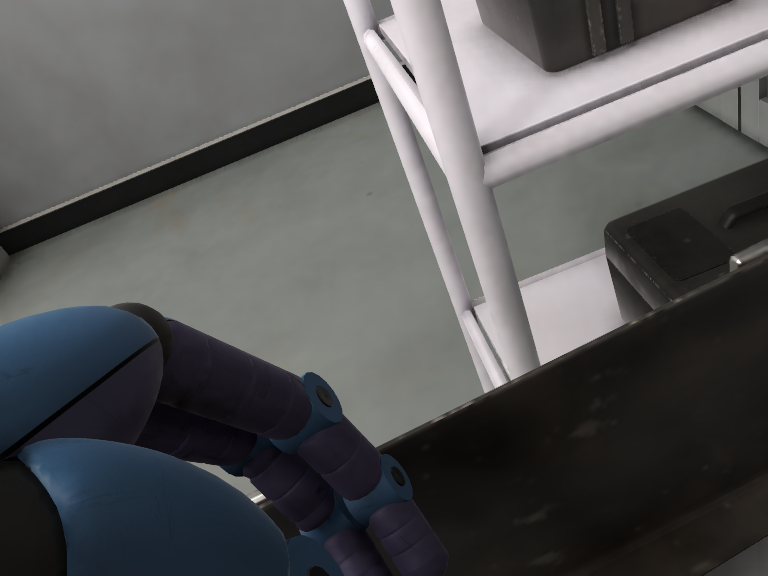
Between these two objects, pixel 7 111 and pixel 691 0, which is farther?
pixel 7 111

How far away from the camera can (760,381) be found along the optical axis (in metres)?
0.27

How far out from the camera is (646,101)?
0.51m

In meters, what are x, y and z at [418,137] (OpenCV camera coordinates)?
(0.119, -0.519, 2.320)

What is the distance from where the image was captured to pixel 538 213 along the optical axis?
1757 mm

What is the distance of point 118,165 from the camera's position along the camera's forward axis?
8.595 ft

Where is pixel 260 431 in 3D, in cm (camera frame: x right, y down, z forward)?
(-3.0, 3.4, 16.2)

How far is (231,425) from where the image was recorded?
0.517ft

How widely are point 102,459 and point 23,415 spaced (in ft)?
0.04

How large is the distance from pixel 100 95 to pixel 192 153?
1.246 feet

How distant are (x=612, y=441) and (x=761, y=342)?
0.224ft

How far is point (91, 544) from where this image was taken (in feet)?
0.26

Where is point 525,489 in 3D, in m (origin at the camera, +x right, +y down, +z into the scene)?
(0.055, 0.078, 0.262)

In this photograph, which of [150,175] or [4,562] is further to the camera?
[150,175]

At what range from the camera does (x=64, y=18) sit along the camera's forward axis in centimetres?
230.0

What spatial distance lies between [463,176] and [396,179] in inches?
65.21

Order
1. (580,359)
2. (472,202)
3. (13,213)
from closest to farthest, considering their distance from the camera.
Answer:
(580,359) → (472,202) → (13,213)

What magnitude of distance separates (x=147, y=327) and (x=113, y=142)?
8.834ft

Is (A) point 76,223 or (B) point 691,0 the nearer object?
(B) point 691,0

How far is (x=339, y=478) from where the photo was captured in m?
0.18

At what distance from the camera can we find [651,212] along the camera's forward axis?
908 millimetres

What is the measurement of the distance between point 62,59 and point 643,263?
224.8 cm

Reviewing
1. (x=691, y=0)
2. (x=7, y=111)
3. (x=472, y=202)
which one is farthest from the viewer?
(x=7, y=111)
